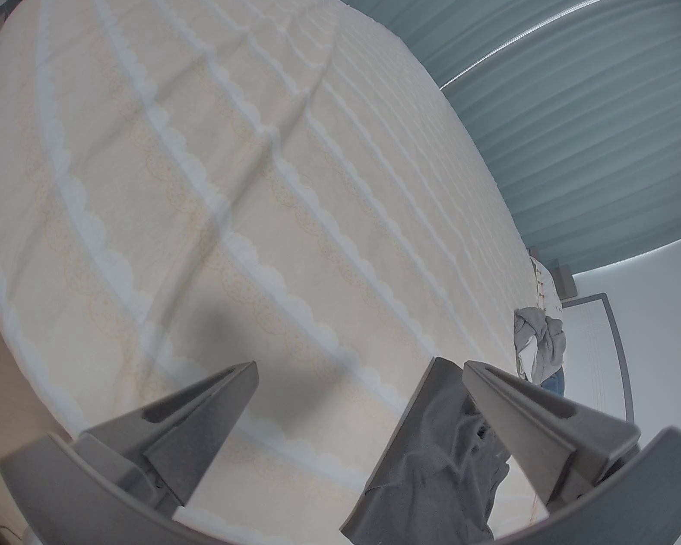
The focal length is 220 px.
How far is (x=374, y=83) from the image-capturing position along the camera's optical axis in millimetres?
346

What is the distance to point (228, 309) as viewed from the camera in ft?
0.427

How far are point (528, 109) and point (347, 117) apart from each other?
1.469m

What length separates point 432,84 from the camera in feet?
2.643

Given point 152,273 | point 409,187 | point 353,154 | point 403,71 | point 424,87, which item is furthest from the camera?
point 424,87

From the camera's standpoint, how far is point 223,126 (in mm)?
149

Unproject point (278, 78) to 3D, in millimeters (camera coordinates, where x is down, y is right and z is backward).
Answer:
(-212, -73, -193)

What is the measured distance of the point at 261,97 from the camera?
0.176 m

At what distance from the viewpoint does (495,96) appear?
3.027 ft

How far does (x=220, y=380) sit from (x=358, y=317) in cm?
12.9

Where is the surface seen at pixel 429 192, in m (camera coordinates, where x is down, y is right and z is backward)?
(-0.136, 0.151, -0.349)

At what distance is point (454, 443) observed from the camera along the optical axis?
0.210 m

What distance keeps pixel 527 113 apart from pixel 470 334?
4.884 ft

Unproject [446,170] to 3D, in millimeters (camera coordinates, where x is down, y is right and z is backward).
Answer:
(-233, 241, -449)

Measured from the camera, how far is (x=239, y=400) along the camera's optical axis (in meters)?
0.087

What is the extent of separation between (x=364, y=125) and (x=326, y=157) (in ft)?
0.385

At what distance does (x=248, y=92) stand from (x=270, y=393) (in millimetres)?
254

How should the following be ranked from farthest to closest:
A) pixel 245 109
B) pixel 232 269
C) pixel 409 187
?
1. pixel 409 187
2. pixel 245 109
3. pixel 232 269

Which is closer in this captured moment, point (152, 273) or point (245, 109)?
point (152, 273)

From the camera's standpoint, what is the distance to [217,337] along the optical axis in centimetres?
12.2

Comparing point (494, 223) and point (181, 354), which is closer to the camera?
point (181, 354)

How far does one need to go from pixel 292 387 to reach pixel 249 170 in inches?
6.30

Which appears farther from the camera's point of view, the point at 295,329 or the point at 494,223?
the point at 494,223
